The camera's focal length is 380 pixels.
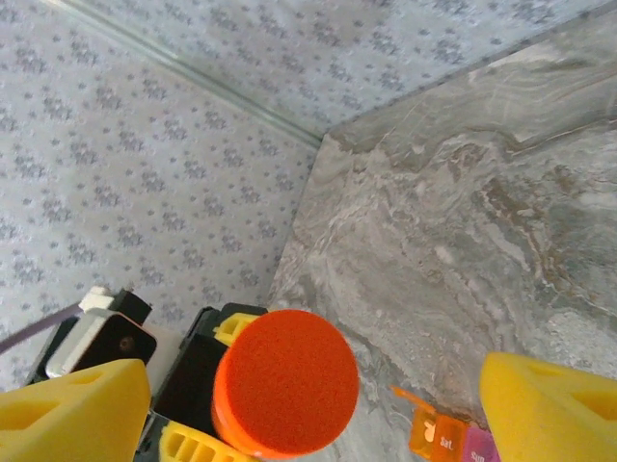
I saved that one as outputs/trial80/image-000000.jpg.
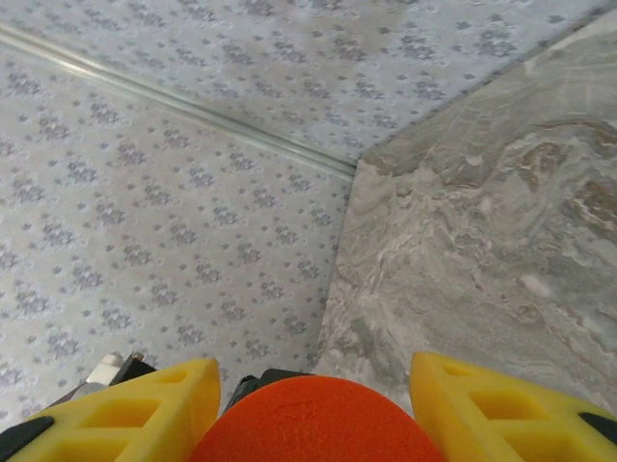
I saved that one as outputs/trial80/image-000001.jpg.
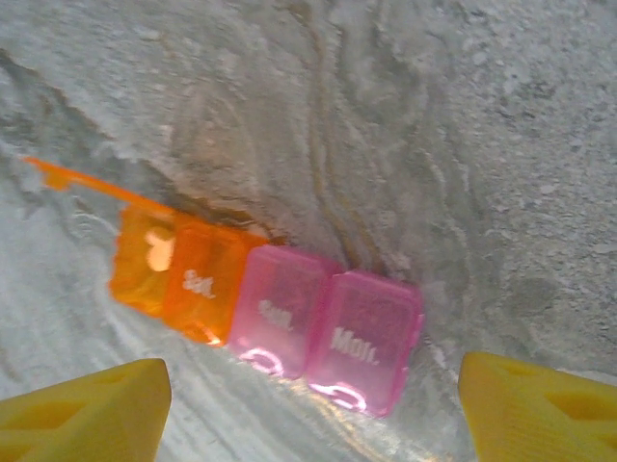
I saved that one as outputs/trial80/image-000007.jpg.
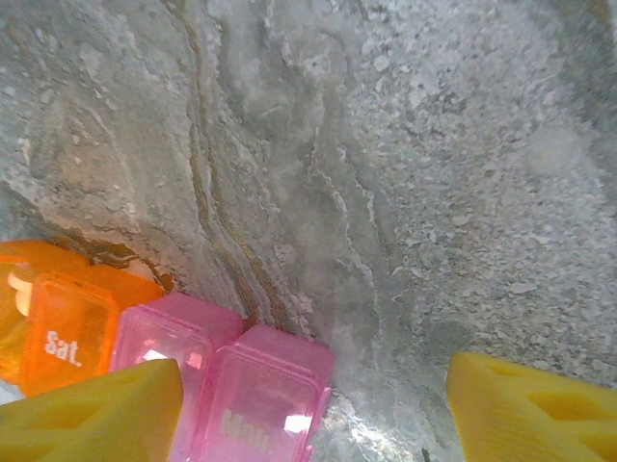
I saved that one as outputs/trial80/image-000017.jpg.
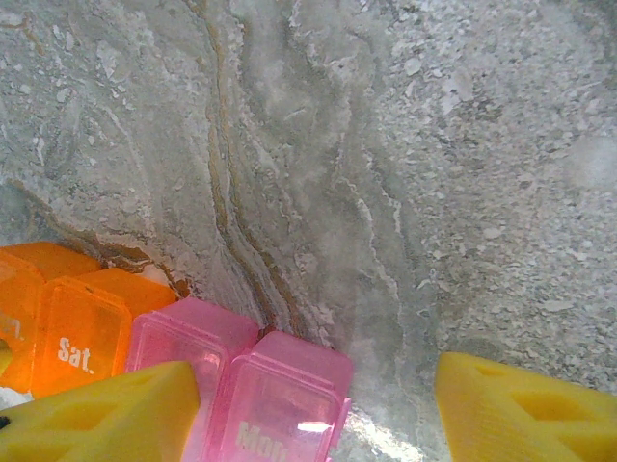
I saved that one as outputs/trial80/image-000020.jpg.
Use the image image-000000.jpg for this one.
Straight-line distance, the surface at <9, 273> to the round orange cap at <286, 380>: 28.6 inches.
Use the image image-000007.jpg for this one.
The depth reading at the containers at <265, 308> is 4.8 inches.
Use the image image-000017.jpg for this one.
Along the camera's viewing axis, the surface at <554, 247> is 3.6 inches out.
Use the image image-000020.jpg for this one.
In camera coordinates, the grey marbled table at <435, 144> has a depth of 3.7 inches.
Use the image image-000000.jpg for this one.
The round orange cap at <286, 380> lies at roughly 5.1 inches from the camera.
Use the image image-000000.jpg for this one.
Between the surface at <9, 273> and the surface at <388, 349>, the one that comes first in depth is the surface at <388, 349>.
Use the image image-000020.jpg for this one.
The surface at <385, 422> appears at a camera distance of 4.1 inches.
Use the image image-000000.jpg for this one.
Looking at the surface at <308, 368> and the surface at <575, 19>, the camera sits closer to the surface at <308, 368>.
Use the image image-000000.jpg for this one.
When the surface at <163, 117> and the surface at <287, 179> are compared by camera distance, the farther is the surface at <287, 179>.
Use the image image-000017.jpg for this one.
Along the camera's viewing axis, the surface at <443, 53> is 3.7 inches out.
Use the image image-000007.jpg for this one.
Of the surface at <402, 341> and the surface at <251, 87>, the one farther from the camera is the surface at <251, 87>.
